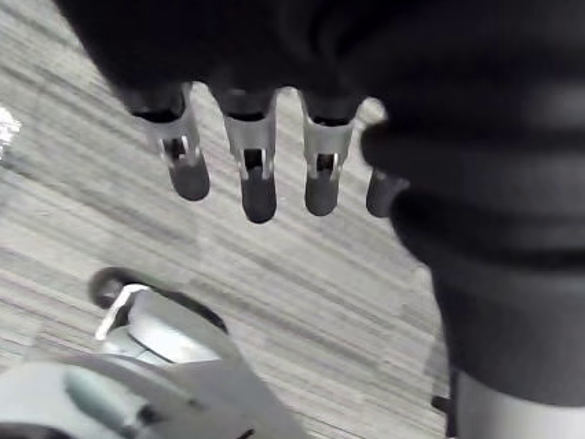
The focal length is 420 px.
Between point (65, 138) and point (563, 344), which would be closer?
point (563, 344)

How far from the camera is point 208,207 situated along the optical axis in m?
0.580

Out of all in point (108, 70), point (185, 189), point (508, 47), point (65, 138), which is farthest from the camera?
point (65, 138)

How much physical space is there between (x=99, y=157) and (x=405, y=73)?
551 mm

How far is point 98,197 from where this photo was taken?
538mm

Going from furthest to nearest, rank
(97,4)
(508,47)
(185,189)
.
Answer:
(185,189)
(97,4)
(508,47)

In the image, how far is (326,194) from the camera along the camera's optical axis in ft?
0.615

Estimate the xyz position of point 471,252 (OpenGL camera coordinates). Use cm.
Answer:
(2.6, -0.5, -5.9)

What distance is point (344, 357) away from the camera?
0.638 metres

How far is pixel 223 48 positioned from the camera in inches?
3.37

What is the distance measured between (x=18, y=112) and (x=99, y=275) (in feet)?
0.696

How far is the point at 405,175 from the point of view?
66 mm

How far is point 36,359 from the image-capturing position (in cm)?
50.4

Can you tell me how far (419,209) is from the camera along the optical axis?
67mm

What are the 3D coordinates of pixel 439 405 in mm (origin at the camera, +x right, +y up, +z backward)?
(261, -329, -698)

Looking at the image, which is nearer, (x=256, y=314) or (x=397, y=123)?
(x=397, y=123)

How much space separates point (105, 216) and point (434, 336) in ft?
1.800

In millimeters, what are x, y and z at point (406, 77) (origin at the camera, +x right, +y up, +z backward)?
(15, 19, -58)

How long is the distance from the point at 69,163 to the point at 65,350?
0.230 m

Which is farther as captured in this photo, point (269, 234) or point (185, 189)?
point (269, 234)

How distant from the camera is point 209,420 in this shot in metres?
0.151

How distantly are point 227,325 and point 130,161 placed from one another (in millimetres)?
251
